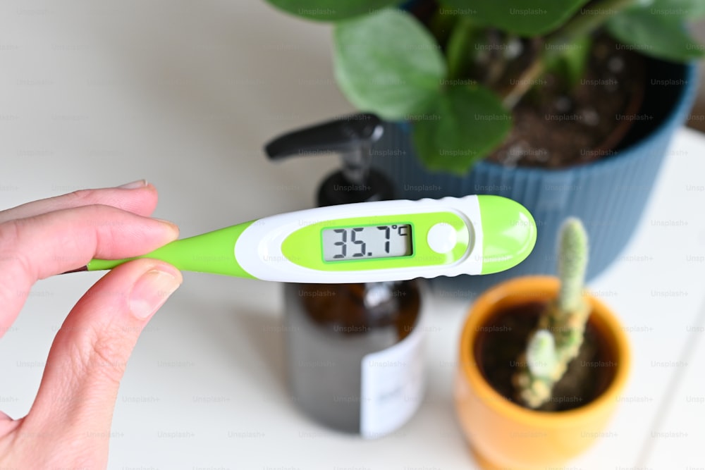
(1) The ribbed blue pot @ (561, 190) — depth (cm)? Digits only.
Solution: 45.9
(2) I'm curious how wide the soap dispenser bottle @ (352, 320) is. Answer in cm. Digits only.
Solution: 5.7
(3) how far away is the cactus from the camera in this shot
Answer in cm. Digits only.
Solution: 44.4
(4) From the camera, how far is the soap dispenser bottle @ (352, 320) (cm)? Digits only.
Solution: 46.6
